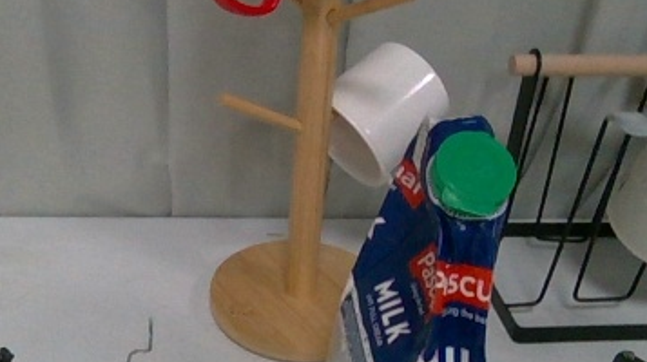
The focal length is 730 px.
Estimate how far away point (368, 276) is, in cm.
34.5
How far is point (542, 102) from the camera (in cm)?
51.5
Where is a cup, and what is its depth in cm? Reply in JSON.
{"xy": [385, 98], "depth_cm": 43.6}
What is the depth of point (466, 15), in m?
0.49
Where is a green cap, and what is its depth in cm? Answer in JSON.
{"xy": [473, 167], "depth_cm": 26.0}
